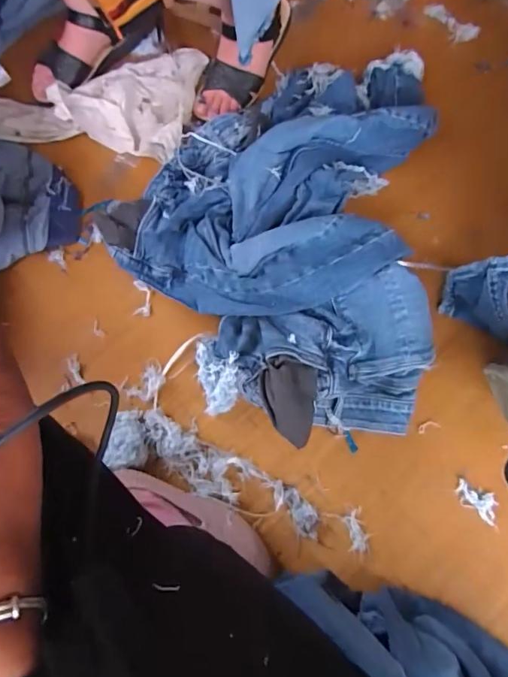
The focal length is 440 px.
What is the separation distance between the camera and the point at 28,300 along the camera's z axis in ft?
2.142

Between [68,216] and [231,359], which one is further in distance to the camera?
[68,216]

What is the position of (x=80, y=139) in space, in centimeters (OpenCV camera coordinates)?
(-31.5, -36.1, 72.5)

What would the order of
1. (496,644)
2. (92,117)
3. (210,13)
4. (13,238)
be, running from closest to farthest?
(496,644)
(13,238)
(92,117)
(210,13)

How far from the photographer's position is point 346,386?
570 millimetres

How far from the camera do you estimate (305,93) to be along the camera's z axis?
28.87 inches

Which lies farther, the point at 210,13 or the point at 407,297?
the point at 210,13

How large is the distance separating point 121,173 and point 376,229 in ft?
1.503

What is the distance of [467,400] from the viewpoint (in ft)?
2.090

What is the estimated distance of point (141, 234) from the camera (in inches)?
24.40

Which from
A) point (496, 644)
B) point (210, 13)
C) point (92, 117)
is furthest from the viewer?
point (210, 13)

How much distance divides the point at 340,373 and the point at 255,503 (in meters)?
0.198

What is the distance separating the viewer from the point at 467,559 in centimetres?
58.8

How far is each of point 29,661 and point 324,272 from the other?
1.505 ft

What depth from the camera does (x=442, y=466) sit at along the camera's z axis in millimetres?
614

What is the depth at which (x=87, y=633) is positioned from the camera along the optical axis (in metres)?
0.201

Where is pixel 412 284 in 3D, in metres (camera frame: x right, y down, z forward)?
(0.188, -0.070, 0.549)

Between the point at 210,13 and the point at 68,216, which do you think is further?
the point at 210,13

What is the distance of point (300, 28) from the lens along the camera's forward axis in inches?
34.27

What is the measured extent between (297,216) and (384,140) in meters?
0.210

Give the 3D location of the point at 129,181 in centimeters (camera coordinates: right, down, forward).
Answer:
(-22.9, -29.0, 75.0)

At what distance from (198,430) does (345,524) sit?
0.714ft

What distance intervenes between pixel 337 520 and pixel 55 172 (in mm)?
681
